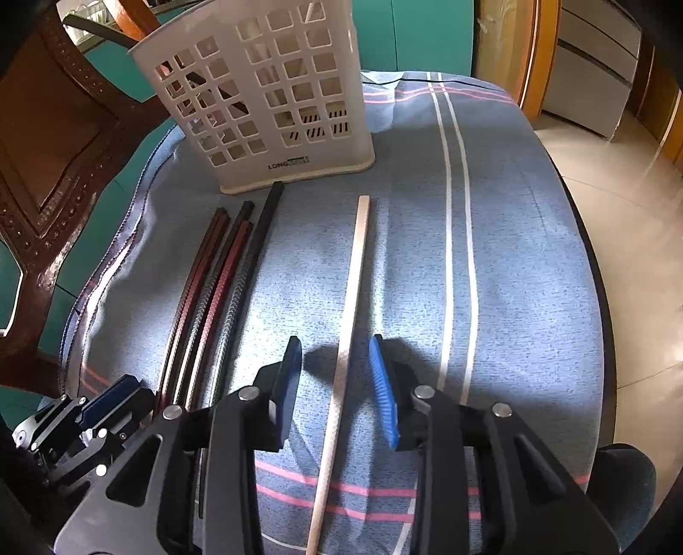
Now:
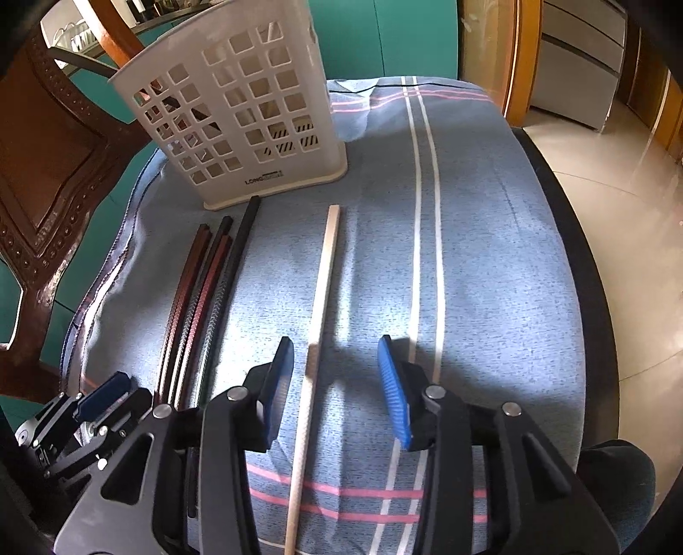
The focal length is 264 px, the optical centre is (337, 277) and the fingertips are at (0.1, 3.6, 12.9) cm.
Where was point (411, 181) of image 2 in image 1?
[440, 177]
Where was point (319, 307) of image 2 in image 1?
[352, 300]
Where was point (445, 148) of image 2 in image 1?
[470, 147]
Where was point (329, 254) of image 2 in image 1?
[361, 246]
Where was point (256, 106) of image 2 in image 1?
[288, 88]
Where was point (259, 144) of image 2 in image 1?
[288, 127]
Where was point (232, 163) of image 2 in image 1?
[256, 146]
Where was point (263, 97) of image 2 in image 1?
[297, 79]
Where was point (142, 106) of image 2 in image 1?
[164, 80]
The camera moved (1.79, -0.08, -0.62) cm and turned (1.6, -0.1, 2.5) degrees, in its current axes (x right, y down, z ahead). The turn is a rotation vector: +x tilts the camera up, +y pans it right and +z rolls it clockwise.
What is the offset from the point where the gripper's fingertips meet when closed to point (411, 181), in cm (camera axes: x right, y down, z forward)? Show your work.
Same point in image 1: (440, 177)
Lens distortion: too large to triangulate
Estimated depth: about 17.6 cm
Right of the camera: about 5.3 cm
Down from the camera: about -7.0 cm
From the fingertips = (right, down, depth) - fingertips = (5.3, -7.0, 17.6) - (0.1, 3.6, 12.9) = (5.2, -10.6, 4.7) cm
Between the fingers? no
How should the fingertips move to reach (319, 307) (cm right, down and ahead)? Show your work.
Same point in image 1: (352, 300)
Lens distortion: small
Without the rotation = (352, 300) rotated by (-1.6, 0.1, -2.5) degrees = (354, 307)
Disparity in x = 354 - 319 = 35 px
Pixels from centre = 354 - 337 = 17 px
Depth = (focal length * move right - pixels from centre * move ahead) / disparity = (264 * 1.79 - 17 * (-0.62)) / 35 = (472.56 - (-10.54)) / 35 = 483.1 / 35 = 13.8 cm
Right of the camera = (x - centre x) * depth / focal length = (319 - 337) * 13.8 / 264 = -0.9 cm
Down from the camera = (y - centre y) * depth / focal length = (307 - 277) * 13.8 / 264 = 1.6 cm
From the fingertips = (right, down, depth) - fingertips = (-0.9, 1.6, 13.8) - (0.1, 3.6, 12.9) = (-1.0, -2.0, 0.9) cm
Between the fingers? no
